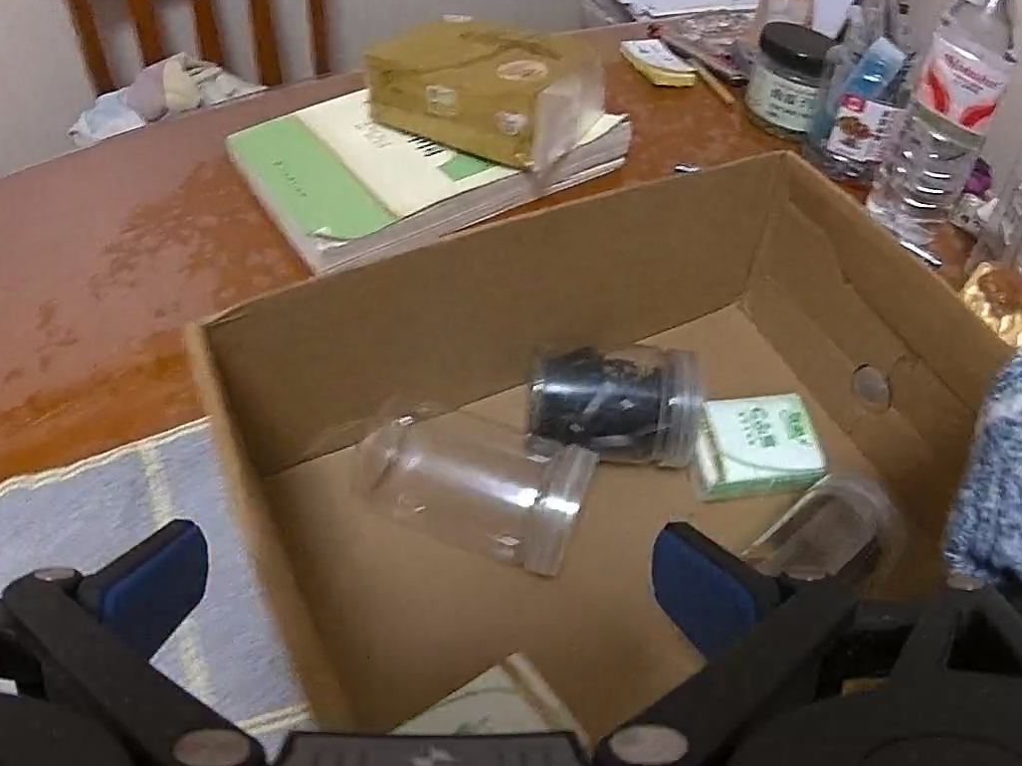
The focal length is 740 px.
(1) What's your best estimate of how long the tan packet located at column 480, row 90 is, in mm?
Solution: Maybe 157 millimeters.
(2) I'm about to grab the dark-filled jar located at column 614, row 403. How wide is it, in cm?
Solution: Something like 4.9 centimeters.
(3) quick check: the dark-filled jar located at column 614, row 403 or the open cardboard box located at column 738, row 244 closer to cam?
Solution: The dark-filled jar is the nearer one.
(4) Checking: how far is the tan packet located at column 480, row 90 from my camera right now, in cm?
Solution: About 41.9 centimeters from the camera.
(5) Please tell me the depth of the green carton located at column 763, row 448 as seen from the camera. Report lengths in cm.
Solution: About 31.1 centimeters.
